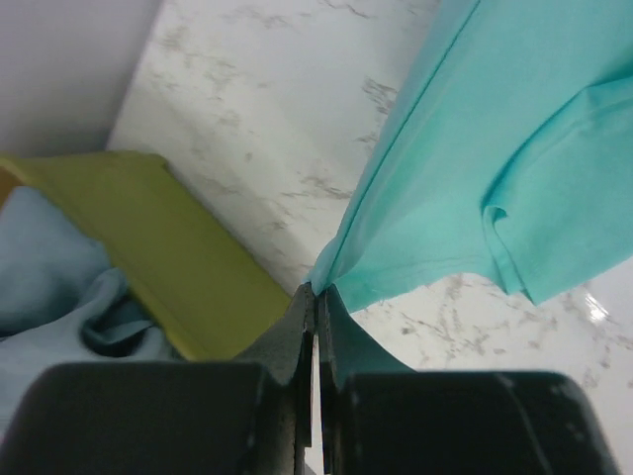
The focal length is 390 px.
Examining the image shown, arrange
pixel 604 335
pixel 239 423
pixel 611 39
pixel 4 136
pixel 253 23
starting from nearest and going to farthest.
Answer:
pixel 239 423, pixel 611 39, pixel 604 335, pixel 253 23, pixel 4 136

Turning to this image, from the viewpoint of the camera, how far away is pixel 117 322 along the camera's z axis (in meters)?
0.284

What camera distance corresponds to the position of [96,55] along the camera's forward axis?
392 millimetres

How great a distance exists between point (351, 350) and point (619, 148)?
0.889ft

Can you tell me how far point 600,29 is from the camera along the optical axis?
0.231 m

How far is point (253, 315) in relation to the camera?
377mm

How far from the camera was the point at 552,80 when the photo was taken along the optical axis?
241 millimetres

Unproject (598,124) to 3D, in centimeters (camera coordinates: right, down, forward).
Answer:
(18.1, -7.5, 25.1)

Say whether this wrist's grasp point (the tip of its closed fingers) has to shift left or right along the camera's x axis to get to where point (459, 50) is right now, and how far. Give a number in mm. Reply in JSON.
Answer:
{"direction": "right", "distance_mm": 82}

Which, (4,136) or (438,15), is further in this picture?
(4,136)

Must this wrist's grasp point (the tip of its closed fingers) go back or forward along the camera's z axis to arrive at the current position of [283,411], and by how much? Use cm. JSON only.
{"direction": "back", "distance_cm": 9.9}

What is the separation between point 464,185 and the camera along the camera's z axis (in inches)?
10.30

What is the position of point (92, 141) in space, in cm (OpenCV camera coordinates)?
(-29.0, -12.4, 48.5)

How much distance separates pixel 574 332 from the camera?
1.084ft

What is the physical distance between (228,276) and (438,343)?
22.3cm

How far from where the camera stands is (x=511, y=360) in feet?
1.196

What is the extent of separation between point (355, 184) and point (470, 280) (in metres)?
0.139

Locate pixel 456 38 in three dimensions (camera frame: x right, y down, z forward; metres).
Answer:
(0.078, -0.117, 0.223)

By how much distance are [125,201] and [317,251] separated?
0.198 m

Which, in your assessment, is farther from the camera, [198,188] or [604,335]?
[198,188]

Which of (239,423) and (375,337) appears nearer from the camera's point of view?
(239,423)

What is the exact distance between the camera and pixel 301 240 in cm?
42.5

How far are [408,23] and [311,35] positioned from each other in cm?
8.8

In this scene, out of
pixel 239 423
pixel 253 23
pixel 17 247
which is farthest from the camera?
pixel 253 23

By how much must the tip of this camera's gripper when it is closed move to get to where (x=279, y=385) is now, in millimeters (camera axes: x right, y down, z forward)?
(-3, -3, -107)

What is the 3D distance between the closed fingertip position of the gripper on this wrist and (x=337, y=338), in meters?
0.062

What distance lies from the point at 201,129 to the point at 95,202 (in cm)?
14.4
